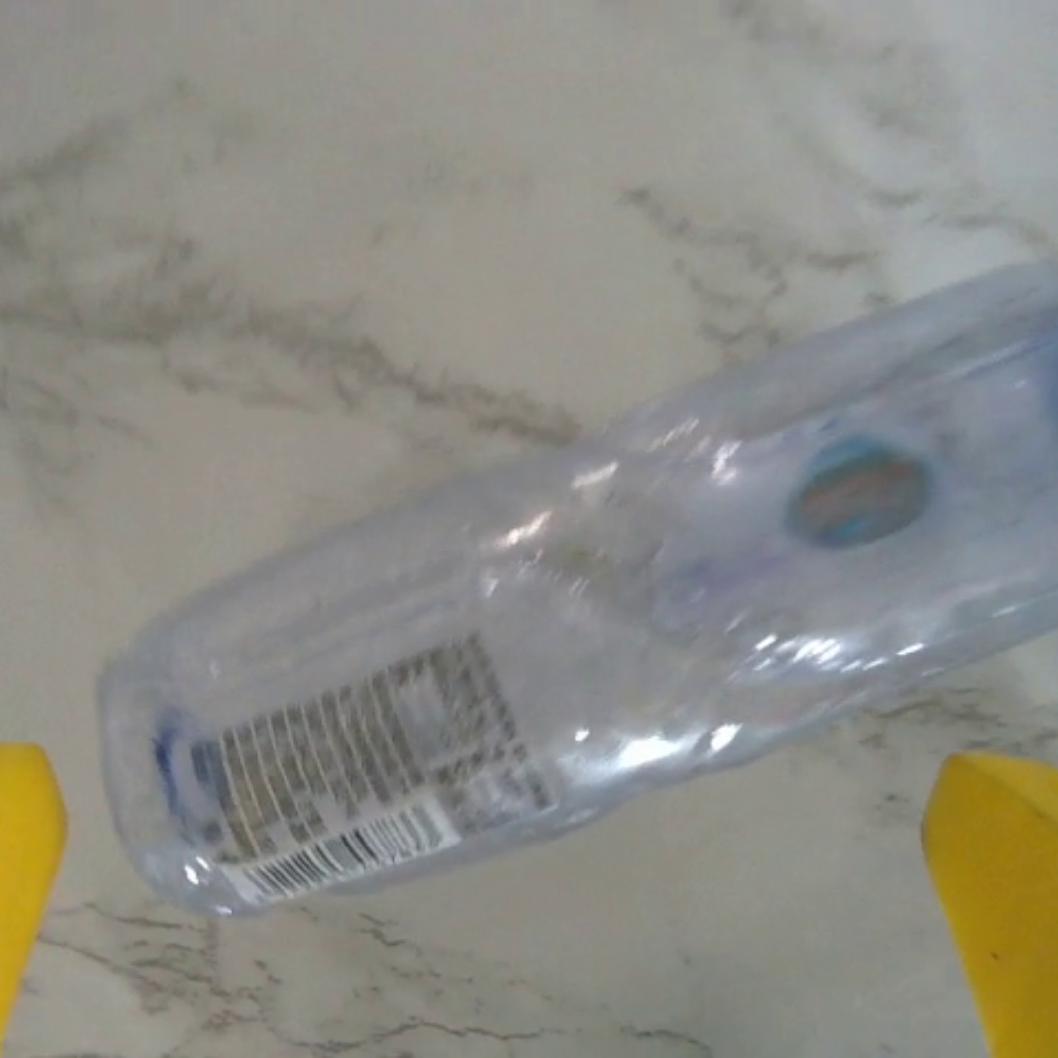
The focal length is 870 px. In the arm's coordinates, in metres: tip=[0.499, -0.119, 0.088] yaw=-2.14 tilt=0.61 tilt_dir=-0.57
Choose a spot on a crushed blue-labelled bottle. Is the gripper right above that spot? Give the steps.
Crushed blue-labelled bottle: pixel (627, 611)
Where the gripper would land: (493, 729)
Offset right in the picture ≈ 0.023 m
Offset up in the picture ≈ 0.020 m
Picture right, in the arm's axes = (cos(yaw), sin(yaw)) = (cos(-2.14), sin(-2.14)) = (-0.539, -0.842)
Picture up, in the arm's axes = (-sin(yaw), cos(yaw)) = (0.842, -0.539)
Move = offset right × picture right + offset up × picture up = 0.023 × (-0.539, -0.842) + 0.020 × (0.842, -0.539) = (0.004, -0.030) m
Goal = tip + move = (0.499, -0.119) + (0.004, -0.030) = (0.503, -0.149) m
Distance to move = √(0.004² + (-0.030)²) = 0.030 m
Lined up (within 0.02 m)? 0.030 ≥ 0.02, so no
